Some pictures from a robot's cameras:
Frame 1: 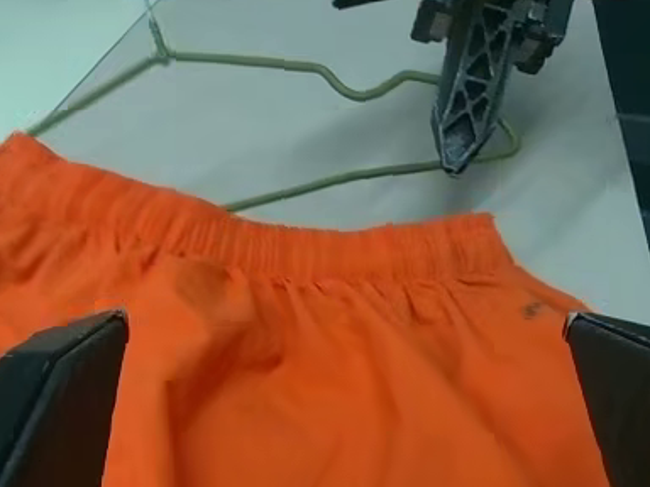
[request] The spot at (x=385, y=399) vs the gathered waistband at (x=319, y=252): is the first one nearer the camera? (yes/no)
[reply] yes
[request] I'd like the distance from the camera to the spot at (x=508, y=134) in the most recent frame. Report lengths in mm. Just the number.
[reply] 372
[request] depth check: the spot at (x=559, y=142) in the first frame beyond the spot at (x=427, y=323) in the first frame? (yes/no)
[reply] yes
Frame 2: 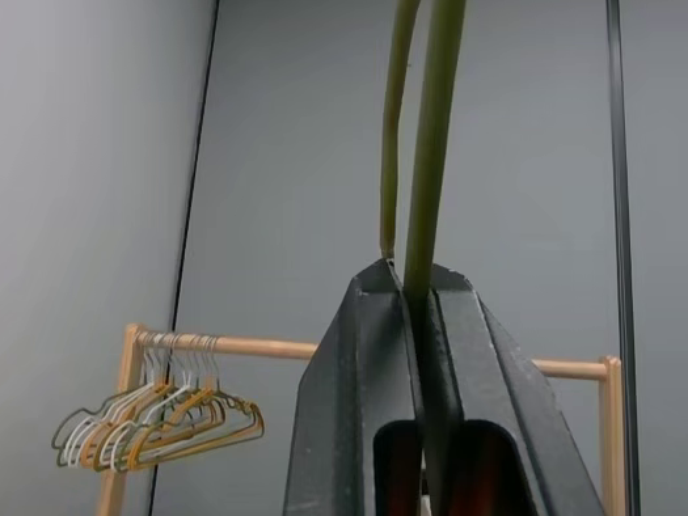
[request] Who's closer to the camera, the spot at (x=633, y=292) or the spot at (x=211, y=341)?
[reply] spot at (x=211, y=341)
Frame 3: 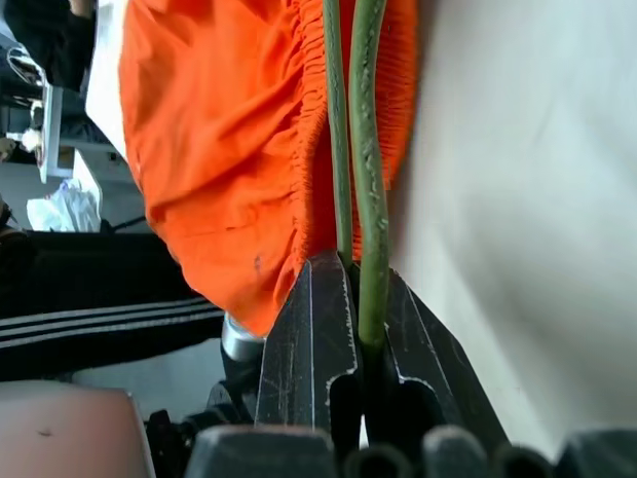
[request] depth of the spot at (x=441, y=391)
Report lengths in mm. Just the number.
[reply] 58
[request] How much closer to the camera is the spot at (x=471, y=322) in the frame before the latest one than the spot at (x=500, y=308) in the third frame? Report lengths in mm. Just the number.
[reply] 42
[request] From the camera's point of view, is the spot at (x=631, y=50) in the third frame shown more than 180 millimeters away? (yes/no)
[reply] no
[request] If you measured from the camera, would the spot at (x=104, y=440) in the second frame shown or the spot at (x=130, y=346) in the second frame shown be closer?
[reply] spot at (x=104, y=440) in the second frame shown
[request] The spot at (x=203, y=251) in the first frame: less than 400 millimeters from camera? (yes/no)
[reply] yes
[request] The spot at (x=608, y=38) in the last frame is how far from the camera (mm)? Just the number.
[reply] 88
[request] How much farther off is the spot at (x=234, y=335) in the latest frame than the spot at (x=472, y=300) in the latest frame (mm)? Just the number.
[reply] 325
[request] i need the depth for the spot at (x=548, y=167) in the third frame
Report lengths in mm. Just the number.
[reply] 100
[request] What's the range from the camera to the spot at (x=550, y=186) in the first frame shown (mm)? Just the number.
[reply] 332
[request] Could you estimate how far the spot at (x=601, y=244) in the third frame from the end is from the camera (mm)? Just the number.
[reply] 296
